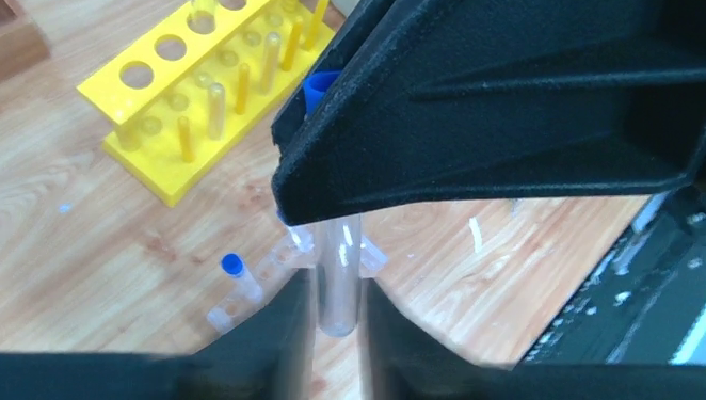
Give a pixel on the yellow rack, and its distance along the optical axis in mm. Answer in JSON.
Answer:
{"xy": [196, 104], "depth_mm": 398}

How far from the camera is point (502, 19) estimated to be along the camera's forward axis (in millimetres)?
78

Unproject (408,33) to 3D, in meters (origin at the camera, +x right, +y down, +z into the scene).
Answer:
(0.009, -0.026, 0.075)

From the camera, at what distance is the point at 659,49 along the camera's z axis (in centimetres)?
8.0

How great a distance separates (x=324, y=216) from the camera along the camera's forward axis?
97 millimetres

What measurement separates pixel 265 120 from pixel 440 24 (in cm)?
36.7

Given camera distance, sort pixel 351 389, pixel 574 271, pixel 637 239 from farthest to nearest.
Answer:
pixel 637 239, pixel 574 271, pixel 351 389

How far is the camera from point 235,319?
344 mm

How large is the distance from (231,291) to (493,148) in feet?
0.995

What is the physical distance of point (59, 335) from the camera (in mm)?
326

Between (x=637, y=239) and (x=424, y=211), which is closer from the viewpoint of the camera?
(x=424, y=211)

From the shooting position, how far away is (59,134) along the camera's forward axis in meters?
0.371

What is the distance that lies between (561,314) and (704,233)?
0.728ft

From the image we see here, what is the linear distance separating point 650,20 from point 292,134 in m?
0.068

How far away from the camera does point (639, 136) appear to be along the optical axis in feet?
0.309

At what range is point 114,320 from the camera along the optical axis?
340 mm

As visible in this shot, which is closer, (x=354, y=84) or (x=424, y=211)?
(x=354, y=84)

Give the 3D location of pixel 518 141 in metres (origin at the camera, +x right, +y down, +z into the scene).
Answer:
(0.033, -0.012, 0.094)
